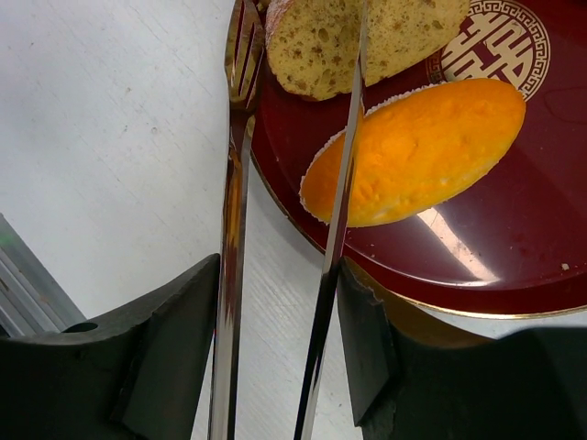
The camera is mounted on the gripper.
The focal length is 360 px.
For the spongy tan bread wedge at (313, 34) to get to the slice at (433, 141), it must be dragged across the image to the right.
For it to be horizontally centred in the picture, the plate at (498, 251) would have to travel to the left.
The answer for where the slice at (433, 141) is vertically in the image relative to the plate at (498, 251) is up.
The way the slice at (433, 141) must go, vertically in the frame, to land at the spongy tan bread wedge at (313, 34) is up.
